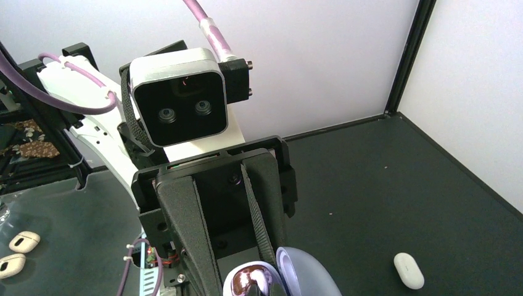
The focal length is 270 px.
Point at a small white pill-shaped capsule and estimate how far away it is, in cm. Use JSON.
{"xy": [411, 275], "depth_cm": 49.8}
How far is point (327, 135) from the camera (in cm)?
84.2
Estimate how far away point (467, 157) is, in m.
0.72
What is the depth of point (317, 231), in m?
0.60
